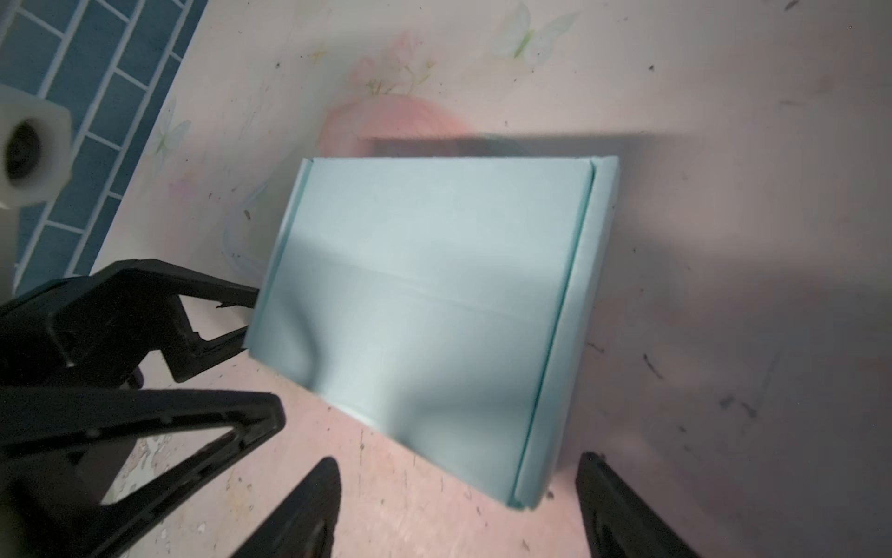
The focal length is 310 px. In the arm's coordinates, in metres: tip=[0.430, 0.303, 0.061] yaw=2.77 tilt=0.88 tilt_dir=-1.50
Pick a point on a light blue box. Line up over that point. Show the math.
Light blue box: at (423, 312)
Going straight down, the gripper lands at: (457, 469)
Offset right in the image ~ -0.013 m
Offset up in the image ~ 0.047 m
Image right, in the arm's axes = (cos(yaw), sin(yaw)) = (cos(2.77), sin(2.77)) = (-0.932, 0.363)
Image up, in the arm's axes = (-sin(yaw), cos(yaw)) = (-0.363, -0.932)
Move = offset right * image right + offset up * image up = -0.013 * (-0.932, 0.363) + 0.047 * (-0.363, -0.932) = (-0.005, -0.049) m
Target = tip + move = (0.430, 0.303) + (-0.005, -0.049) = (0.425, 0.254) m
Distance to move = sqrt((-0.005)**2 + (-0.049)**2) = 0.049 m
Lined up to begin with (within 0.02 m)? 0.049 >= 0.02, so no
